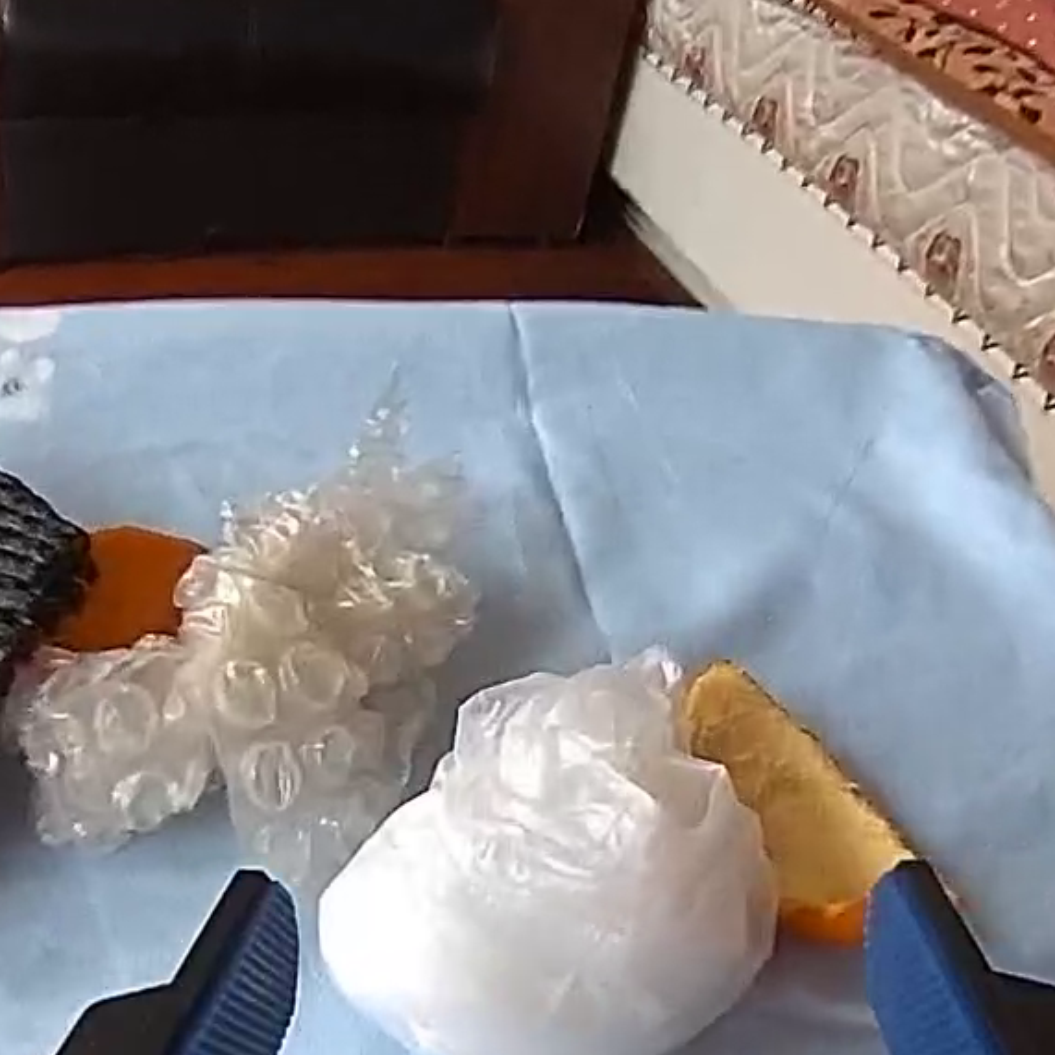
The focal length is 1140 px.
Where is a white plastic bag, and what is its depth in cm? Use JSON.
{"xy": [560, 909], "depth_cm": 14.9}
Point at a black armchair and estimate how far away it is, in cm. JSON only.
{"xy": [252, 100], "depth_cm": 111.9}
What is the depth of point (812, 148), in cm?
103.1
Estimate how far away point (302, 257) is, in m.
1.286
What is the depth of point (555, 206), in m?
1.386
